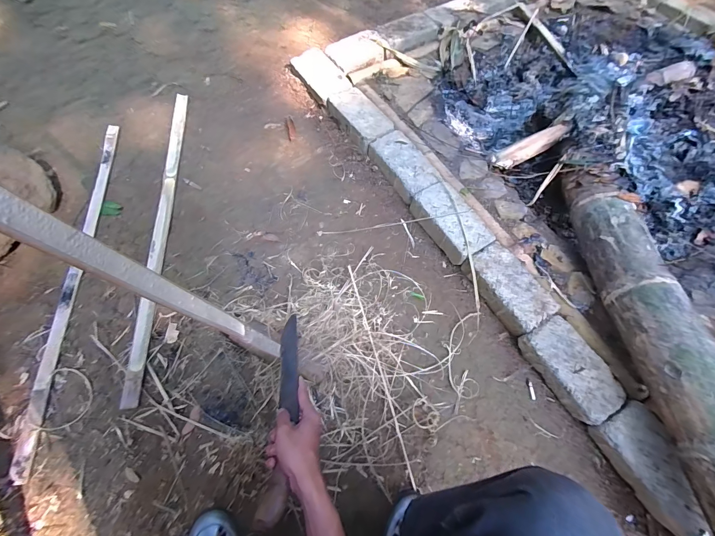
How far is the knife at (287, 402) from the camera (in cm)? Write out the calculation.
Opposite edges: (296, 316), (265, 530)
Real size across the view ≈ 36.3 cm
Size in pixels = √((296 - 265)² + (530 - 316)²) = 216 px
Focal length ≈ 330 px
Distance from the camera = focal length × real size / size in pixels = 330 × 36.3 / 216 = 55.5 cm
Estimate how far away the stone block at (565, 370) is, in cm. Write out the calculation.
Opposite edges: (538, 327), (610, 416)
Real size across the view ≈ 24.9 cm
Size in pixels = √((610 - 538)² + (416 - 327)²) = 114 px
Distance from the camera = focal length × real size / size in pixels = 330 × 24.9 / 114 = 72.1 cm
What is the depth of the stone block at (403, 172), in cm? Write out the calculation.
Opposite edges: (380, 137), (423, 189)
Real size across the view ≈ 18.9 cm
Size in pixels = √((423 - 380)² + (189 - 137)²) = 67 px
Distance from the camera = focal length × real size / size in pixels = 330 × 18.9 / 67 = 93.1 cm
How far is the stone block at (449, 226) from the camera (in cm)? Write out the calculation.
Opposite edges: (423, 189), (476, 252)
Real size across the view ≈ 21.5 cm
Size in pixels = √((476 - 423)² + (252 - 189)²) = 82 px
Distance from the camera = focal length × real size / size in pixels = 330 × 21.5 / 82 = 86.5 cm
